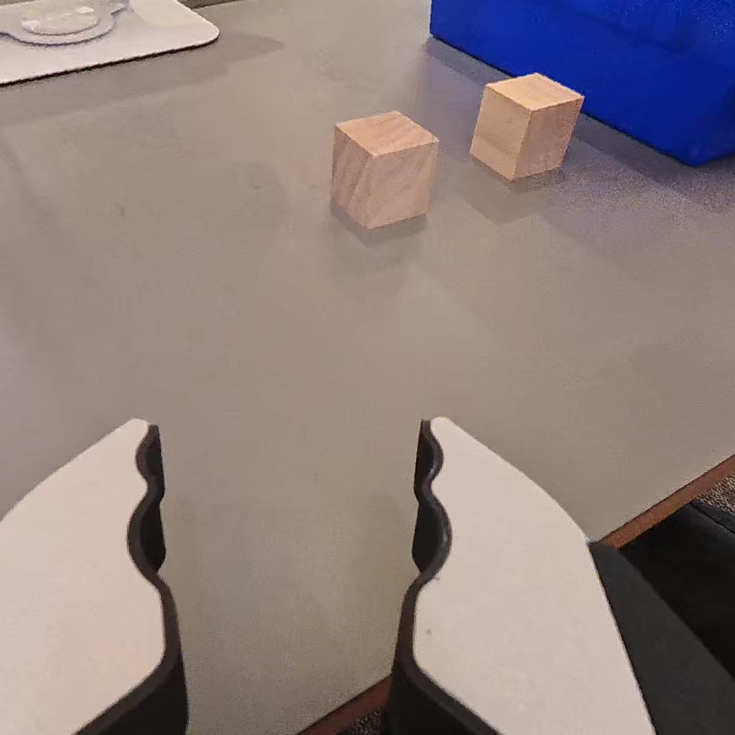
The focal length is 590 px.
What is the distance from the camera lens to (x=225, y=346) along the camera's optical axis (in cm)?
25.8

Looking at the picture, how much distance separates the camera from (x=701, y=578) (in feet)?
1.255

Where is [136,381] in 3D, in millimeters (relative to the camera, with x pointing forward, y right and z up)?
(237, -96, -8)

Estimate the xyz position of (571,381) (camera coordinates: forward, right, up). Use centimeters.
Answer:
(26.1, 8.2, -1.0)

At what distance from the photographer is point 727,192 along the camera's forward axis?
39.2 cm

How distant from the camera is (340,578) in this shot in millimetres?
182

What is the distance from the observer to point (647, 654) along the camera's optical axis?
7.2cm

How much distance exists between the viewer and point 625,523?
211 millimetres

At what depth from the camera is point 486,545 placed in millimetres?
89

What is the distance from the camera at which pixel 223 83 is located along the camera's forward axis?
1.530 ft

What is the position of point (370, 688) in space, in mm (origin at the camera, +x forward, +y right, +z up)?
(159, 0, -93)

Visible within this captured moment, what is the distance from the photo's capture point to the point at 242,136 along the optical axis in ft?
1.331
